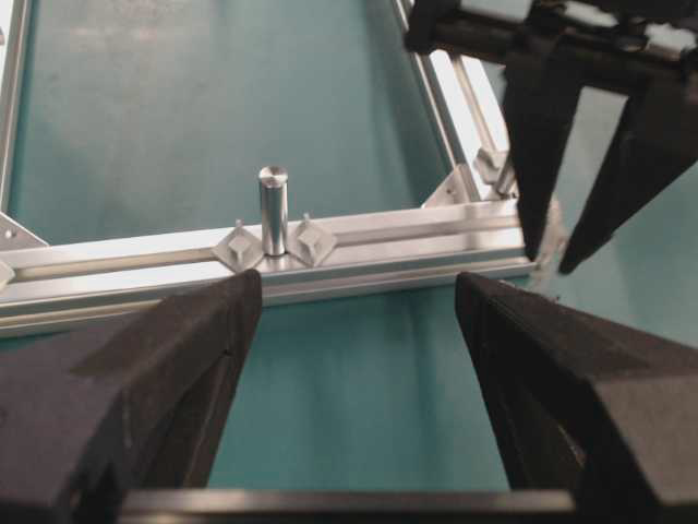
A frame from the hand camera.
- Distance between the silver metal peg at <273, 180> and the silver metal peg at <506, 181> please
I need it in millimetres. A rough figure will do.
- About 131 mm
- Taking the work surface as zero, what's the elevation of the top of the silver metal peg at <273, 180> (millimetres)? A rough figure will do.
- About 83 mm
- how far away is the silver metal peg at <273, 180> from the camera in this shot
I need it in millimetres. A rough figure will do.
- About 287 mm
